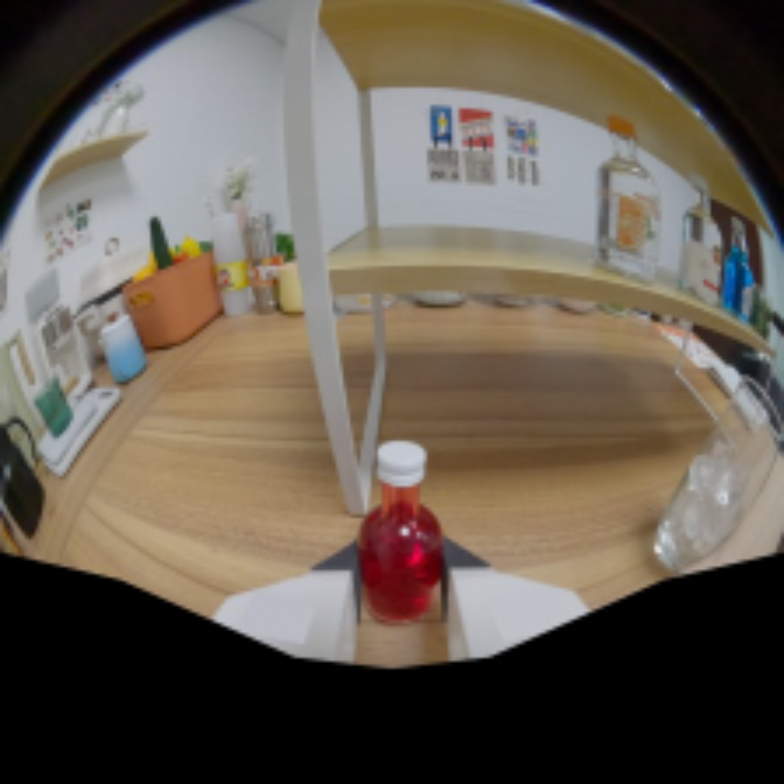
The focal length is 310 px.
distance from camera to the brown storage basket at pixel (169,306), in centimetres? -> about 42.1 cm
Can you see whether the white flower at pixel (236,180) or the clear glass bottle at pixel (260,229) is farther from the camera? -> the white flower
